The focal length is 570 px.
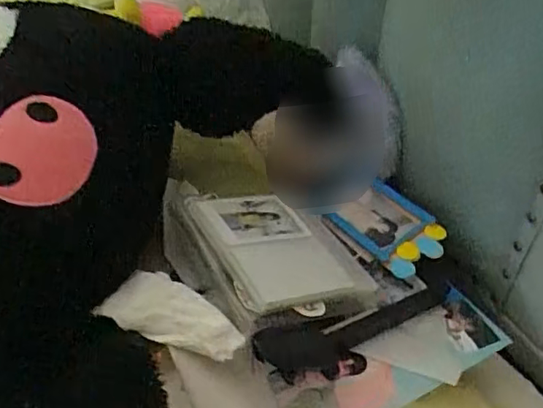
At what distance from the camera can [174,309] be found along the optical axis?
0.426 meters

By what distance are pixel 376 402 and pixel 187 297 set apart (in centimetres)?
16.5

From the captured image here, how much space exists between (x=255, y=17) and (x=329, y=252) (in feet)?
0.698

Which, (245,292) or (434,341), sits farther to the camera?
(434,341)

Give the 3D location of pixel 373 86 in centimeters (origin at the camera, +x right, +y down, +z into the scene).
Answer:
(10.1, -11.7, 56.9)

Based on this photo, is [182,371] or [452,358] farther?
[452,358]

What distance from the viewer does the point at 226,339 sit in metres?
0.408

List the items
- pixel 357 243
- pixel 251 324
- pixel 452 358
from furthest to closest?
1. pixel 357 243
2. pixel 452 358
3. pixel 251 324

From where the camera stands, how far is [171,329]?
0.418 metres

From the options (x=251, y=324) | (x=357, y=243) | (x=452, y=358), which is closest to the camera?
(x=251, y=324)

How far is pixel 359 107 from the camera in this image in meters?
0.592

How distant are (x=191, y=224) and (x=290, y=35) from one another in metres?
0.183

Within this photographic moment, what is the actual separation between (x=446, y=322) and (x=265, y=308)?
17.8 centimetres

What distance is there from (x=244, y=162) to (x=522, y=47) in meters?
0.318

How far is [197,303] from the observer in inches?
16.79

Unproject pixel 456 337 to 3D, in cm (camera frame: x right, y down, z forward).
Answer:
(15.8, 11.4, 48.8)

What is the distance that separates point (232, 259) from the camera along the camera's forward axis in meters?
0.452

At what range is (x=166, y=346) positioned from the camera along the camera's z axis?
0.414 metres

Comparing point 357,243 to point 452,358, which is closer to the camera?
point 452,358

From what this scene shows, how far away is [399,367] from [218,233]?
18.1cm

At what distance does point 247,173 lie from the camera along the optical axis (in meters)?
0.674

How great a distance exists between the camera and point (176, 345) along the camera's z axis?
0.413m

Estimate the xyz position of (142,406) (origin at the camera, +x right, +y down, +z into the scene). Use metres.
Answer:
(-0.091, 0.143, 0.403)
